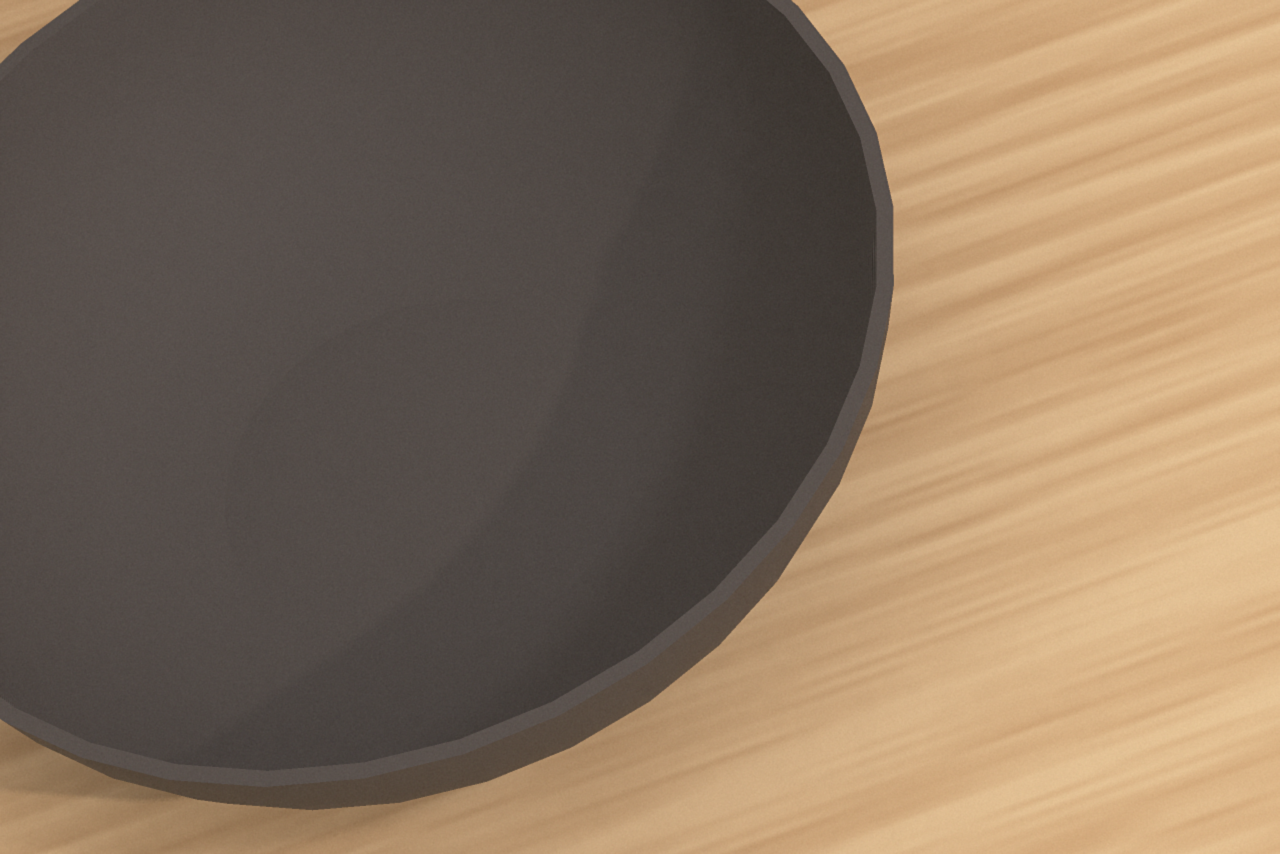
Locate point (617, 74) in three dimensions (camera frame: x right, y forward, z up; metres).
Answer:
(-0.004, 0.866, 0.065)

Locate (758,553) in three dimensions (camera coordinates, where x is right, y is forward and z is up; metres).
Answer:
(0.019, 0.763, -0.021)

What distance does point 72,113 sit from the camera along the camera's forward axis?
0.870 metres

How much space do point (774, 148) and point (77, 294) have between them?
0.135 metres

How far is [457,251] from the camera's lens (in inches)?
34.62

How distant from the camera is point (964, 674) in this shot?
81.0 centimetres

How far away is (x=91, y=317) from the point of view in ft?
2.861

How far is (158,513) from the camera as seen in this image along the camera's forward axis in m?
0.860

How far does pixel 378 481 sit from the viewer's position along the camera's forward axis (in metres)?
0.855

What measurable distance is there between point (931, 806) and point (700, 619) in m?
0.065

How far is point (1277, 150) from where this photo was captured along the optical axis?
2.815ft

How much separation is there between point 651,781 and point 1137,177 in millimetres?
149

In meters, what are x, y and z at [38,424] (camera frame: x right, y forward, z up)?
(-0.111, 0.860, 0.000)

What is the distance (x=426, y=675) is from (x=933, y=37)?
0.163m

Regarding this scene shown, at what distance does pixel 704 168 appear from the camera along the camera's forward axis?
85.7 centimetres

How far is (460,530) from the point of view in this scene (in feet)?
2.773

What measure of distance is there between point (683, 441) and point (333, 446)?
0.067 m

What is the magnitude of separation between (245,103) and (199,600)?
99mm

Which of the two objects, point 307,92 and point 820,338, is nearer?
point 820,338
